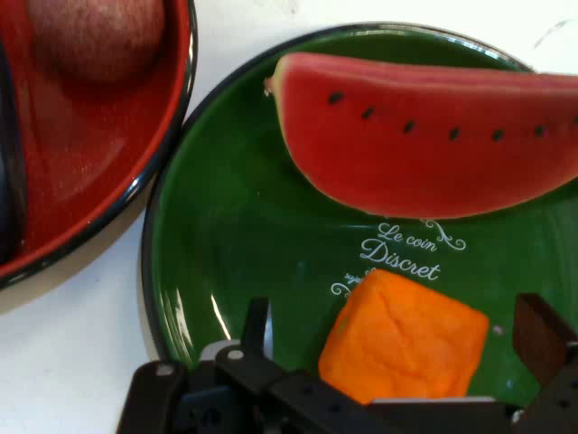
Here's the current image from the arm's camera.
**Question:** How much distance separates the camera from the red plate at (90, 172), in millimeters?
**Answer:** 263 millimeters

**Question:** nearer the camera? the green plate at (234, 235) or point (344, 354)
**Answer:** point (344, 354)

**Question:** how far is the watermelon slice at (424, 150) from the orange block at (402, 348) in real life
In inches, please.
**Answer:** 3.0 inches

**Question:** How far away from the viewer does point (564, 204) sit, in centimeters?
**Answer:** 26.9 centimeters

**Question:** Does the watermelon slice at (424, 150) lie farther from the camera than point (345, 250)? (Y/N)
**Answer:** N

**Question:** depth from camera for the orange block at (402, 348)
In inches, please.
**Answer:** 8.0 inches

